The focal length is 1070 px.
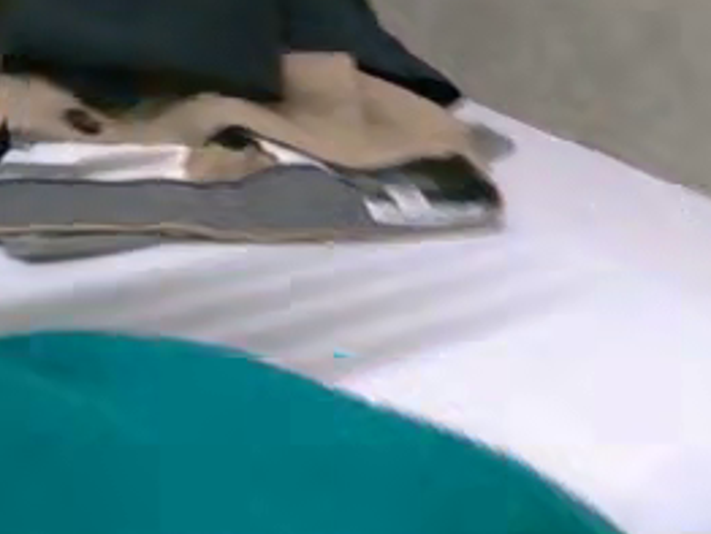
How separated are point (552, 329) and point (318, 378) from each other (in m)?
0.118

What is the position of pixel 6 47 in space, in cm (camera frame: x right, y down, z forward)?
(-17.0, -10.9, 54.1)

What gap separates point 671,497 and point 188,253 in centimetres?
22.9

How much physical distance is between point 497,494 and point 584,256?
0.307 m

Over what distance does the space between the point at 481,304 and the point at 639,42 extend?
34.5 centimetres

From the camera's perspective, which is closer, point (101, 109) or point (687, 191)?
point (101, 109)

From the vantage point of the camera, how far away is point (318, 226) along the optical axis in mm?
510

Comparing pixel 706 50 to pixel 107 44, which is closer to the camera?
pixel 107 44

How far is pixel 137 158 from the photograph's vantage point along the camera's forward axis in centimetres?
51.7

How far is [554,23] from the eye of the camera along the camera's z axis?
786 millimetres

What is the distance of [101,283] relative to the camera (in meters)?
0.442

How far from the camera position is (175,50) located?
55.5cm

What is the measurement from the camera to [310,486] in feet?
0.845

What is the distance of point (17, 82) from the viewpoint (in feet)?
1.765

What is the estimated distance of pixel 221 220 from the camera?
1.618ft

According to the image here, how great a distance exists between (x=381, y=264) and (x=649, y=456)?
0.550ft

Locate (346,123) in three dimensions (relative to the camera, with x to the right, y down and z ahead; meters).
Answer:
(-0.005, -0.079, 0.587)

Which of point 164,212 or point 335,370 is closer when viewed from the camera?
point 335,370

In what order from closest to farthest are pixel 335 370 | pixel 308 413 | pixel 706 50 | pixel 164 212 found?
pixel 308 413
pixel 335 370
pixel 164 212
pixel 706 50

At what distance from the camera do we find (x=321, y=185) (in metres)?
0.531

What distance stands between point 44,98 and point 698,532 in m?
0.361

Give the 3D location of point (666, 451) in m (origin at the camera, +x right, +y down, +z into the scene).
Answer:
(0.111, 0.066, 0.382)

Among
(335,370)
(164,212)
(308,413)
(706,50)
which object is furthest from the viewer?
(706,50)
